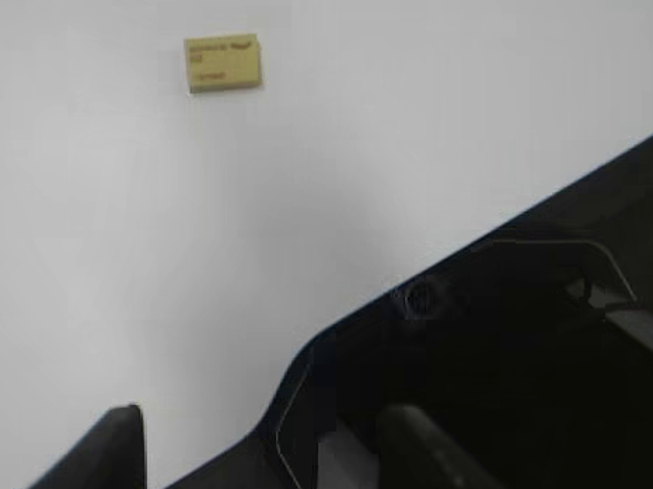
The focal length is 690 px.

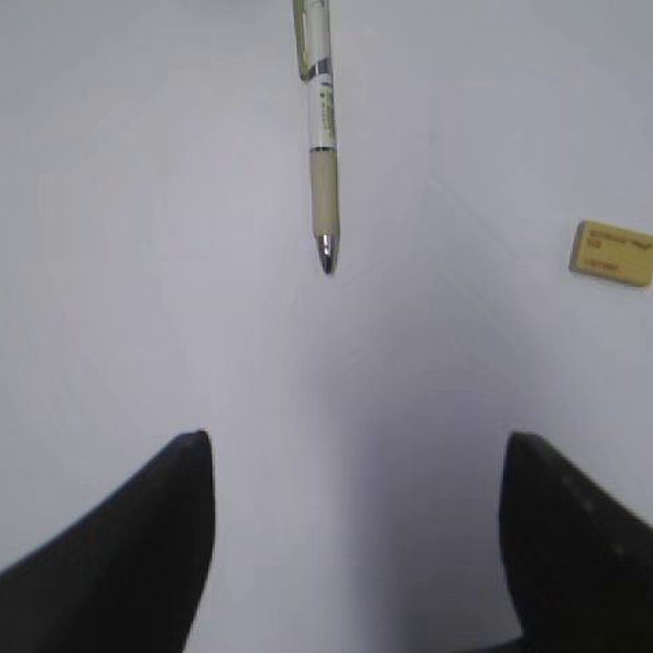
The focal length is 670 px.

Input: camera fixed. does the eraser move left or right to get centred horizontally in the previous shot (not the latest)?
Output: right
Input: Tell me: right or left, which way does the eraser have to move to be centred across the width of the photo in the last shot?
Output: left
